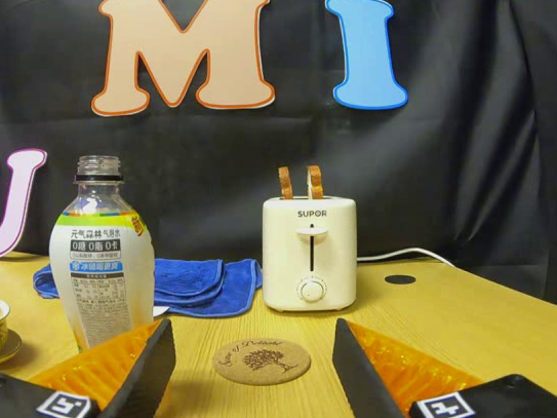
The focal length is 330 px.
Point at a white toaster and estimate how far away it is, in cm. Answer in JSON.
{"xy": [308, 225], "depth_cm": 40.6}
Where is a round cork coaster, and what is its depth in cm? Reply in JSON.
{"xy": [257, 362], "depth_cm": 27.8}
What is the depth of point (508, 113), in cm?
59.3
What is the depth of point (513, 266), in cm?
58.1
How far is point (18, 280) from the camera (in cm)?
46.0
